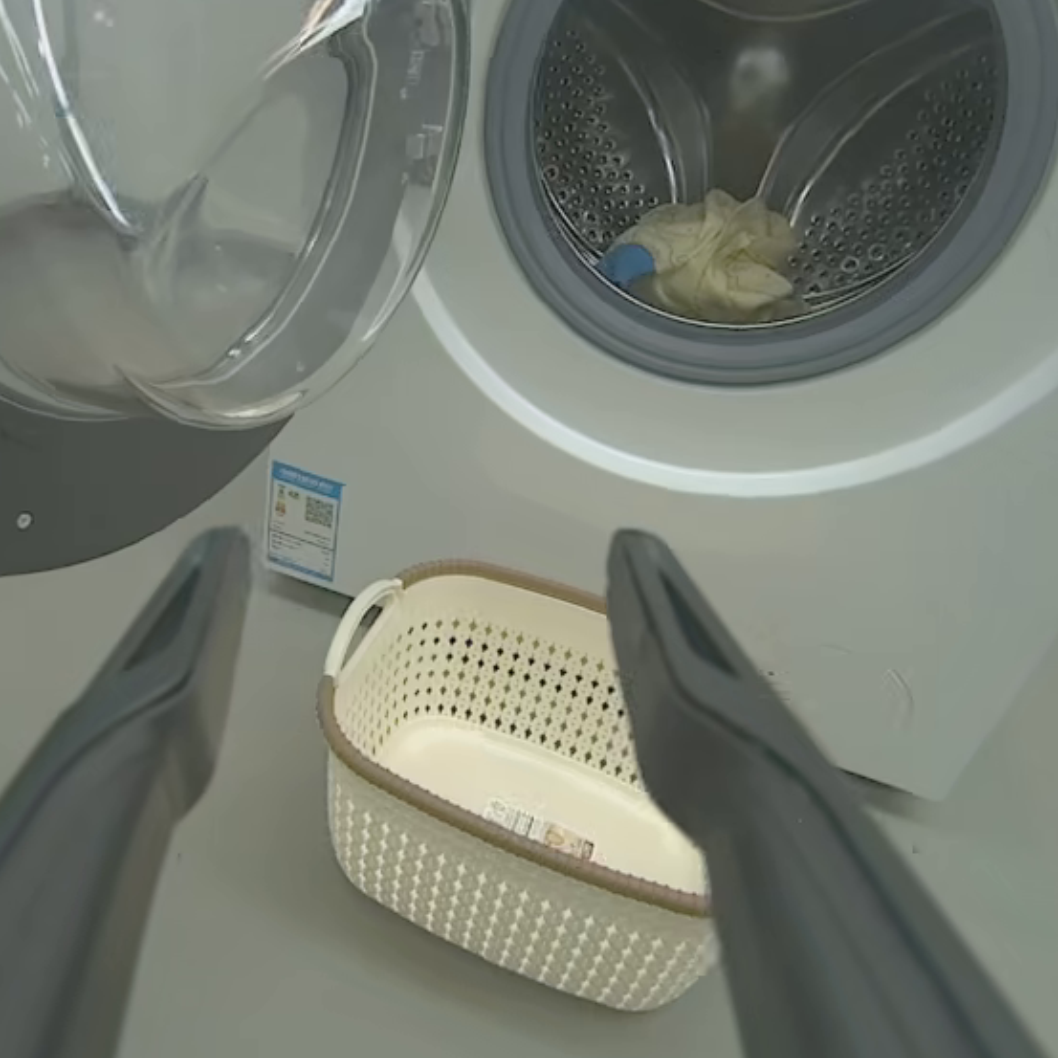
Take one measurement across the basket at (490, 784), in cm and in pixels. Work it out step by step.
True size ≈ 28.2 cm
Edges: (406, 573), (574, 994)
Size in the image = sqrt((574 - 406)^2 + (994 - 573)^2) = 453 px
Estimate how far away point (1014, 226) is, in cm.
54.2
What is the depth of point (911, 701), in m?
0.684
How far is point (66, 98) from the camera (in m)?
0.310
